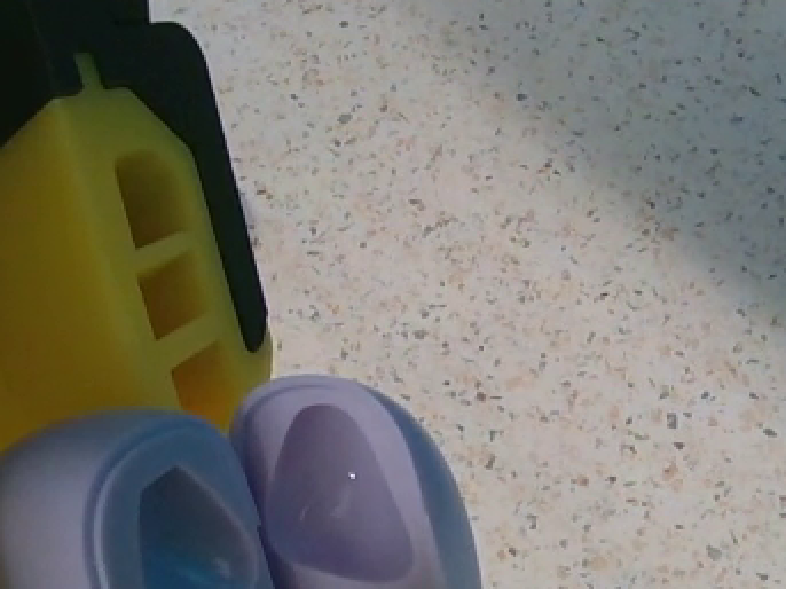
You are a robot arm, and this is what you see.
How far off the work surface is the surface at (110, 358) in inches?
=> 7.5
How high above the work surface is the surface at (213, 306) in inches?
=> 7.0
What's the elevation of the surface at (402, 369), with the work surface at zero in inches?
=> 0.0
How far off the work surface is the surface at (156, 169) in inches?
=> 7.4
